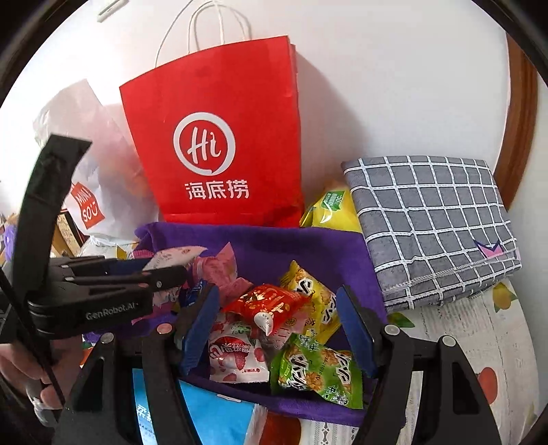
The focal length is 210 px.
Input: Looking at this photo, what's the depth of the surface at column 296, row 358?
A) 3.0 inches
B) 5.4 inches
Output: B
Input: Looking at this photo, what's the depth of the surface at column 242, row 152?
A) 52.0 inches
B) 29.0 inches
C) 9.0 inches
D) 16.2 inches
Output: C
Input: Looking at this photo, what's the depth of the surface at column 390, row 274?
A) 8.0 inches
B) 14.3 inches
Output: A
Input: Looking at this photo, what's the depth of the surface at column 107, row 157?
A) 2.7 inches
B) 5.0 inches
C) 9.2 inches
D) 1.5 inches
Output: C
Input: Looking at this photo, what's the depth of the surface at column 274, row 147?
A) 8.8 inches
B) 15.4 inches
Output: A
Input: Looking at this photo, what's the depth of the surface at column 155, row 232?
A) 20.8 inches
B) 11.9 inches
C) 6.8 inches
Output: B
